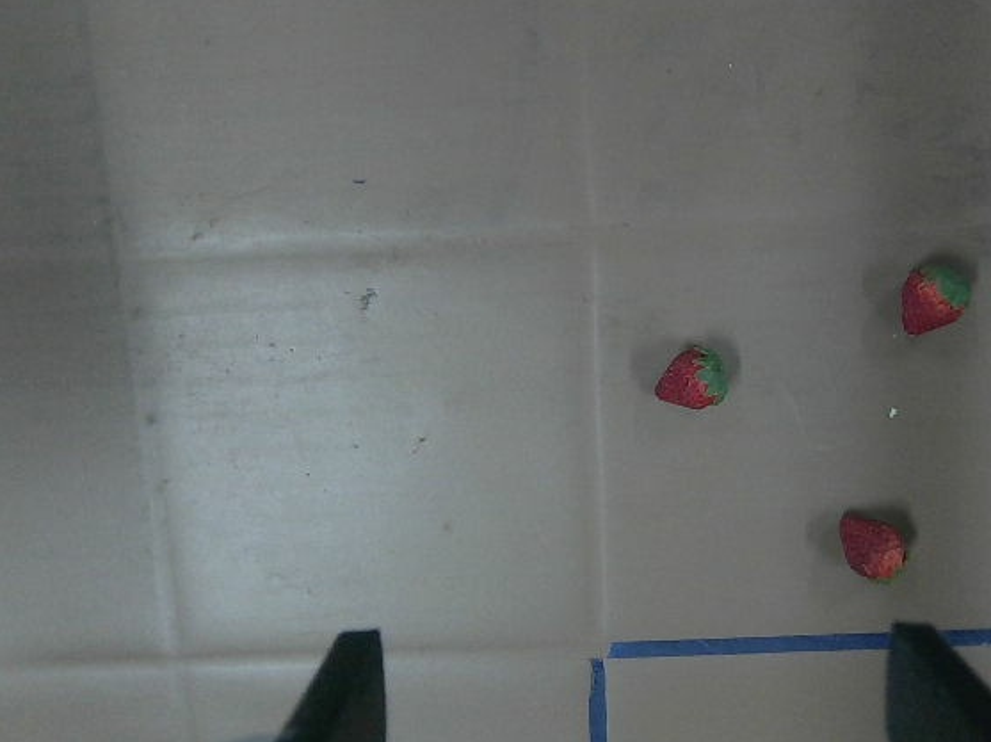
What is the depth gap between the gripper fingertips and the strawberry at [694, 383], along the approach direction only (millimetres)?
Around 261 millimetres to go.
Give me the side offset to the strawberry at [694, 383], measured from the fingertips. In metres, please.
0.05 metres right, more or less.
